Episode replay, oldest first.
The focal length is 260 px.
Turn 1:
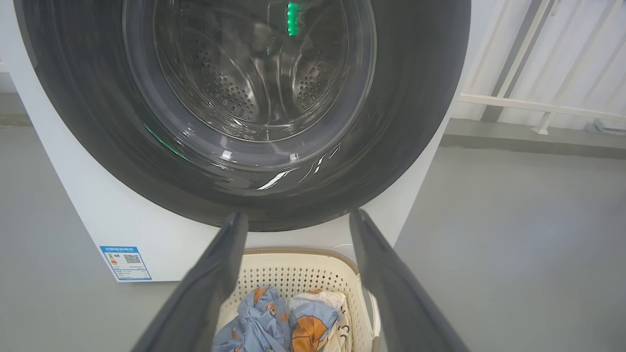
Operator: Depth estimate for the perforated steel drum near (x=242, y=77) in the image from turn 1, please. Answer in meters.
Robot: 0.37 m.
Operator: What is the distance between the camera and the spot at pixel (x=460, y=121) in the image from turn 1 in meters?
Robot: 1.47 m.
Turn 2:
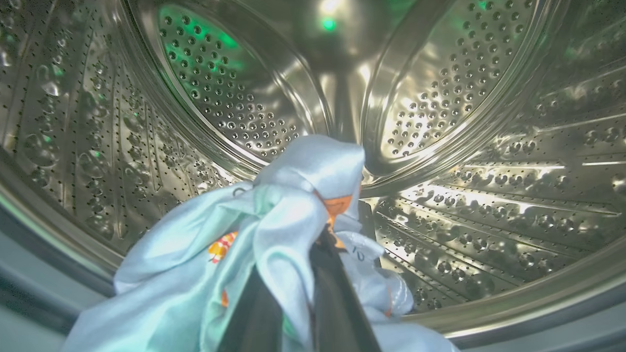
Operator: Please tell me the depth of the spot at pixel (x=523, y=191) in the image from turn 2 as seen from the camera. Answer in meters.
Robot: 0.26 m.
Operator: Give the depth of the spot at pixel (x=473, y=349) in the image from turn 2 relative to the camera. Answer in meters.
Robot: 0.15 m.
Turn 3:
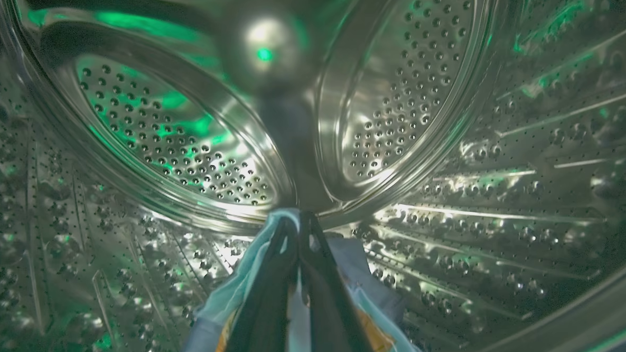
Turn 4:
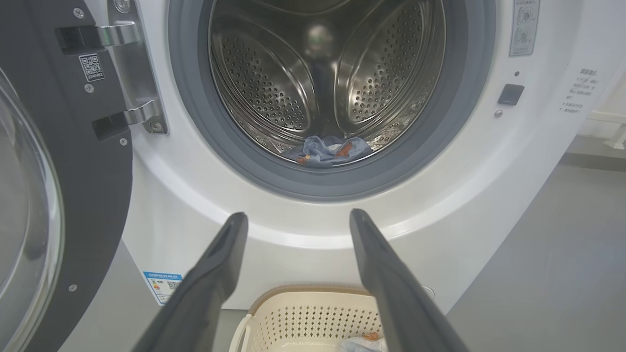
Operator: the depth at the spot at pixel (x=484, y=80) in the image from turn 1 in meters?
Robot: 1.31 m.
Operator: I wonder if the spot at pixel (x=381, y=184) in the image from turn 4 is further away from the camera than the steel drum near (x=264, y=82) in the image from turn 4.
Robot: Nope.
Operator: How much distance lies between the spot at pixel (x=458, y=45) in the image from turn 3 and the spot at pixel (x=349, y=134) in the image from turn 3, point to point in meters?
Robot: 0.13 m.
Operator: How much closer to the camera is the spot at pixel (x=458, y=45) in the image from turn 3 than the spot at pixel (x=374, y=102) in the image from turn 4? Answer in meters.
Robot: 0.37 m.
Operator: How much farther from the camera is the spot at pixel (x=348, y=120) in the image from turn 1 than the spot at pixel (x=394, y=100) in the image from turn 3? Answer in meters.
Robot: 0.09 m.
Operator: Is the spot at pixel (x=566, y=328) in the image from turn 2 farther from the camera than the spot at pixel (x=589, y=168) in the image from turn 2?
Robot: Nope.
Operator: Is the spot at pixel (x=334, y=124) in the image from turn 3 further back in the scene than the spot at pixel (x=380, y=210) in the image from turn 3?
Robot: Nope.
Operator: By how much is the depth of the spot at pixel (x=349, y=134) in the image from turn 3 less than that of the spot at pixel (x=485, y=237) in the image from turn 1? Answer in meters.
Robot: 0.50 m.
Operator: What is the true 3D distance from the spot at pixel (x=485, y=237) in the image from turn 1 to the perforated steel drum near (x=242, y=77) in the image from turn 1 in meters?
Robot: 0.82 m.
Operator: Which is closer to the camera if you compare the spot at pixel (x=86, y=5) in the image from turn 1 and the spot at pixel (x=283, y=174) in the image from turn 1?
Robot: The spot at pixel (x=86, y=5) in the image from turn 1.
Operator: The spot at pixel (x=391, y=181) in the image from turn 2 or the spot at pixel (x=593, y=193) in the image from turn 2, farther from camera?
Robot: The spot at pixel (x=391, y=181) in the image from turn 2.
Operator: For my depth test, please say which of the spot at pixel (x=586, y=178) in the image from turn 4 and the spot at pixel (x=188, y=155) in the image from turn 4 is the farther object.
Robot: The spot at pixel (x=586, y=178) in the image from turn 4.
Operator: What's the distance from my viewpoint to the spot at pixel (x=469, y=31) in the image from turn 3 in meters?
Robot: 0.23 m.
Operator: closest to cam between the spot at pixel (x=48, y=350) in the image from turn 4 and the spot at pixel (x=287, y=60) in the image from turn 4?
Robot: The spot at pixel (x=48, y=350) in the image from turn 4.
